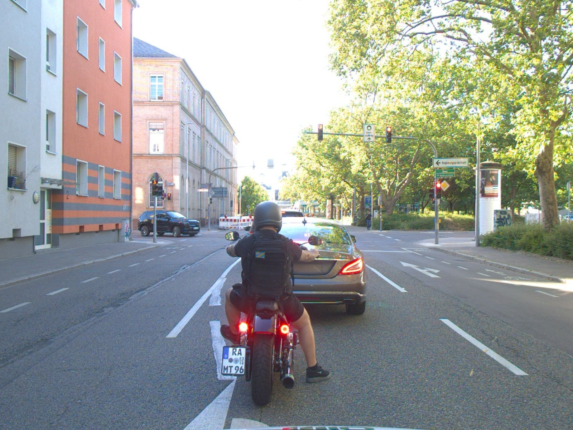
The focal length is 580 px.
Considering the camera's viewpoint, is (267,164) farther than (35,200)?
Yes

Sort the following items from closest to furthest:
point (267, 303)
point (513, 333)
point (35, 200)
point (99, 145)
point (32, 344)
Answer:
point (267, 303) < point (32, 344) < point (513, 333) < point (35, 200) < point (99, 145)

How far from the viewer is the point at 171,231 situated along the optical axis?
3744 cm

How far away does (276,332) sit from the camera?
166 inches

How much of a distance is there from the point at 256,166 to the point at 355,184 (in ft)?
66.7

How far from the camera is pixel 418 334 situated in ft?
24.3

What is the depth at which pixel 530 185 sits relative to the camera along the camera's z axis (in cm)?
2443

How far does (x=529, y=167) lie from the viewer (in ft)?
70.2

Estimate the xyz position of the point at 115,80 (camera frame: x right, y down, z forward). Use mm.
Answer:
(-8350, -6255, 28309)

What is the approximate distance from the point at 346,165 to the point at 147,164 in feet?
93.7

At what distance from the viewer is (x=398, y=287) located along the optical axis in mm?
12178

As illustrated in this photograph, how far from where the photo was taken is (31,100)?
1918 cm

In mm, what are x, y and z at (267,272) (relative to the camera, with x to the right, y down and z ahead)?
(-158, 453, 4806)

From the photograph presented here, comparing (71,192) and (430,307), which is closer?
(430,307)

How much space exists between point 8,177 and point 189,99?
122 ft

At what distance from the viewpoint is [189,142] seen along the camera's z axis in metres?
53.8

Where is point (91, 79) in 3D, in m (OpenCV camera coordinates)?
(-8.37, -5.54, 24.89)

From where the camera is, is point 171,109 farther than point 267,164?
No

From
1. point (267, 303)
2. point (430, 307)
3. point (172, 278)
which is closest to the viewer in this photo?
point (267, 303)

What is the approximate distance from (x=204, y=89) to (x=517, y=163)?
141 feet

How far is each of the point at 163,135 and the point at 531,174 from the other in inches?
1271

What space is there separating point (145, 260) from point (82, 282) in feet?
20.2

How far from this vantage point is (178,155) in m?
48.2
